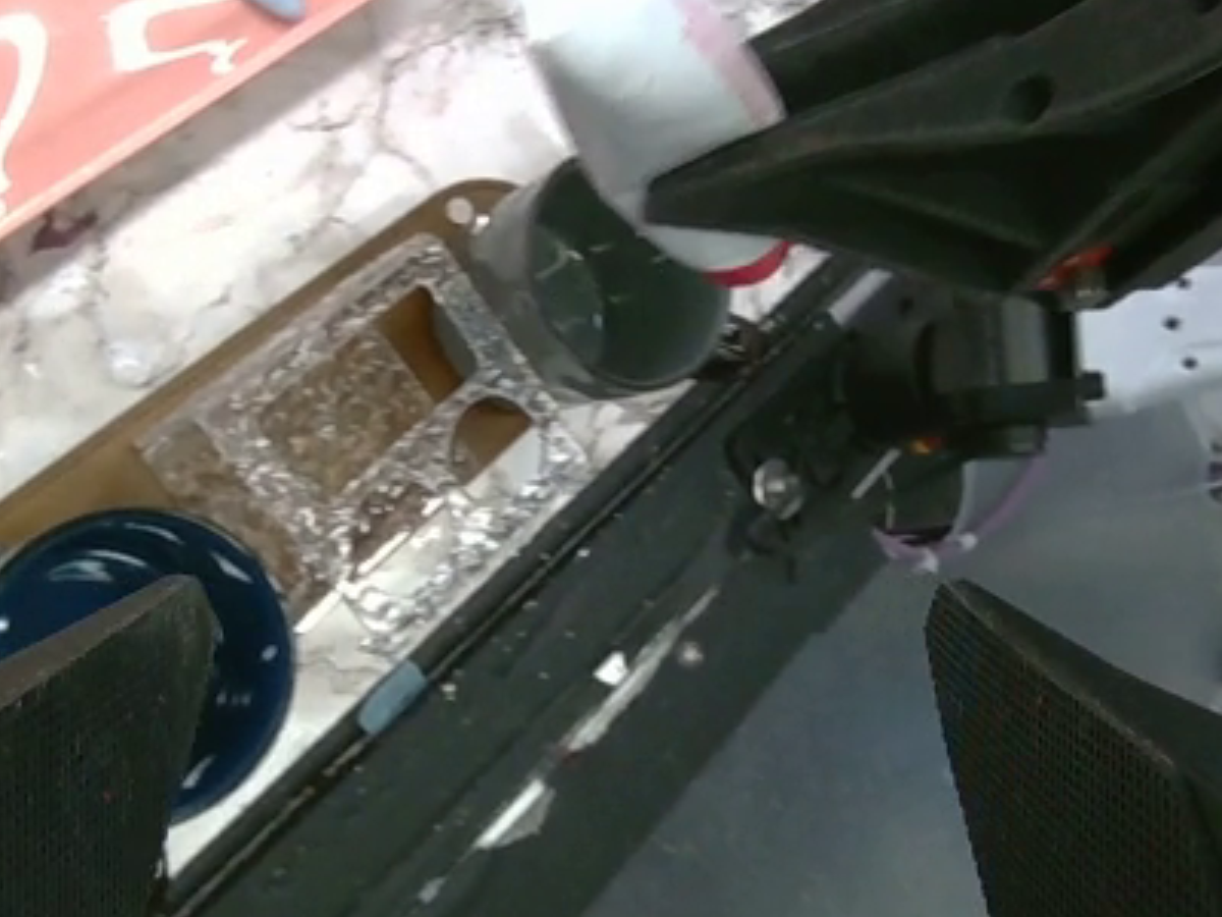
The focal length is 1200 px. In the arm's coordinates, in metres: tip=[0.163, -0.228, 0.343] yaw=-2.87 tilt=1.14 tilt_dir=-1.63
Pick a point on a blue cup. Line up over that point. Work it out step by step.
Blue cup: at (105, 557)
Going straight down, the gripper lands at: (56, 631)
Offset right in the image ≈ 0.001 m
Offset up in the image ≈ 0.022 m
Image right, in the arm's axes = (cos(yaw), sin(yaw)) = (cos(-2.87), sin(-2.87)) = (-0.963, -0.268)
Image up, in the arm's axes = (-sin(yaw), cos(yaw)) = (0.268, -0.963)
Move = offset right × image right + offset up × image up = 0.001 × (-0.963, -0.268) + 0.022 × (0.268, -0.963) = (0.005, -0.021) m
Goal = tip + move = (0.163, -0.228) + (0.005, -0.021) = (0.168, -0.249) m
Length of the move = √(0.005² + (-0.021)²) = 0.022 m
Lined up already (within 0.02 m)? 0.022 ≥ 0.02, so no
